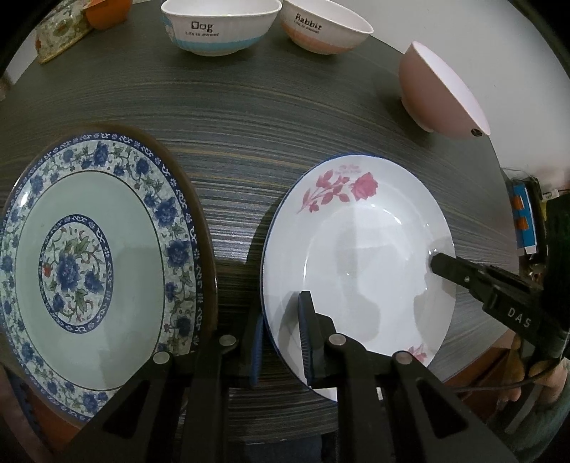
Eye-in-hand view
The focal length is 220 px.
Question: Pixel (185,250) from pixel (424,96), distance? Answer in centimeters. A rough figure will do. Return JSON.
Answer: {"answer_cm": 26}

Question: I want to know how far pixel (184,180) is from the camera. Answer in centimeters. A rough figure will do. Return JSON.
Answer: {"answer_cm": 10}

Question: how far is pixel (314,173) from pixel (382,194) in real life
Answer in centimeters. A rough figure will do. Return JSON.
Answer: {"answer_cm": 7}

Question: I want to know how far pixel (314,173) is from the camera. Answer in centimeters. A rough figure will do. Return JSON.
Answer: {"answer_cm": 13}

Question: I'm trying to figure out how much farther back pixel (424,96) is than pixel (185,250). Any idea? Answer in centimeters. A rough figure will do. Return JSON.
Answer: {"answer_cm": 5}

